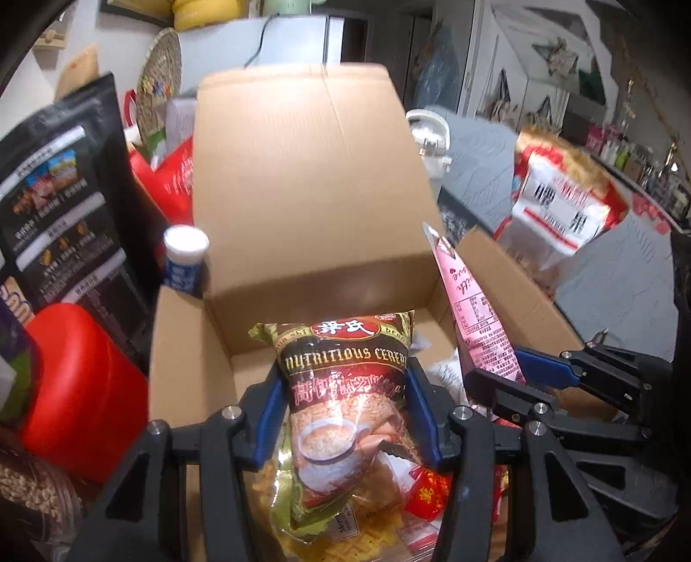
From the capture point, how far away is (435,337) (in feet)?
0.93

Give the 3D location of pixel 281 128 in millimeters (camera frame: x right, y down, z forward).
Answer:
(-59, -154, 210)

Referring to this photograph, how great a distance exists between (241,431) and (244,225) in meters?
0.17

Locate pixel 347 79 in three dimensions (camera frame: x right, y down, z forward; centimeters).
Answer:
(0.3, -24.6, 23.5)

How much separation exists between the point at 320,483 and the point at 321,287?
17.4 centimetres

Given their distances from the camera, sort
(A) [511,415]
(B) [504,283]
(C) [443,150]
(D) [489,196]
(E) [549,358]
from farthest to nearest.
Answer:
(D) [489,196] → (C) [443,150] → (B) [504,283] → (E) [549,358] → (A) [511,415]

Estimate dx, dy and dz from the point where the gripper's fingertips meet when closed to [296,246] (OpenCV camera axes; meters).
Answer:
(-0.038, -0.072, 0.078)

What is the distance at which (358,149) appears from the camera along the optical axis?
9.04 inches

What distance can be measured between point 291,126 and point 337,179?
0.07 metres

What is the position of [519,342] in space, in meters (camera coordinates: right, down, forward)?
(0.147, 0.042, 0.184)

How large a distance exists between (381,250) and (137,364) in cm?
24.5

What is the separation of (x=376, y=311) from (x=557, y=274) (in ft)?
0.76

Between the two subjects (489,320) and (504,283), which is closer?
(489,320)

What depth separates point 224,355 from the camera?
0.715 feet

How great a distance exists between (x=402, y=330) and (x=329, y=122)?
0.719ft

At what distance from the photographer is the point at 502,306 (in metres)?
0.20

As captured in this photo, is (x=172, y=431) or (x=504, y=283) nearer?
(x=172, y=431)

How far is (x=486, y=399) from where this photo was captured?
114 millimetres

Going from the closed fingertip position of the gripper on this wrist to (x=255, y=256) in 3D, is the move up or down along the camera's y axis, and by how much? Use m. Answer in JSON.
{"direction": "up", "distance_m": 0.063}

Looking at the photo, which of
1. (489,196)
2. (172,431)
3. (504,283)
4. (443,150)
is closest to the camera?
(172,431)

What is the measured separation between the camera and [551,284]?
25.7 cm

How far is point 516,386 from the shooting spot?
101 millimetres

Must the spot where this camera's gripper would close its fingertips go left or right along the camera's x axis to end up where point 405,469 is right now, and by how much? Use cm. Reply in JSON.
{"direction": "right", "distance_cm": 3.6}

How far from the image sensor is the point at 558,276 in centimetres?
24.7

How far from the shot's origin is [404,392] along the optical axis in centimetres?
9.5

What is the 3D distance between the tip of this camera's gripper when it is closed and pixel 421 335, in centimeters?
17.6
